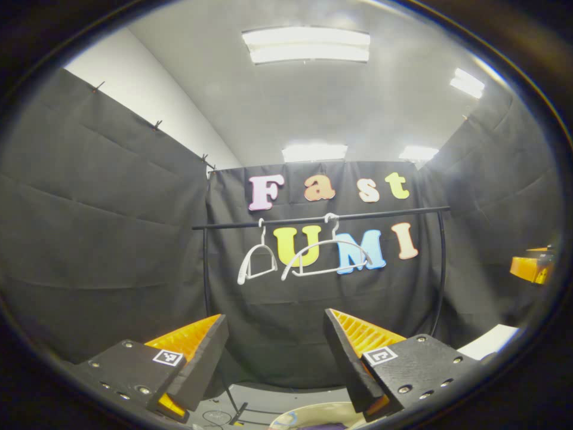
Q: does the camera sit more than 0.8 m from the surface at (285, 91)
Yes or no?
A: yes
Q: distance camera the surface at (270, 197)
I need it in m.
A: 1.44
Q: Is the surface at (302, 334) nearer than 0.65 m to the camera or not? Yes or no?
A: no
Q: Need the farther of the surface at (385, 218) and the surface at (184, 133) from the camera.
A: surface at (184, 133)
Q: What distance is the surface at (173, 147) from the camera at? I need it in m.
A: 1.18
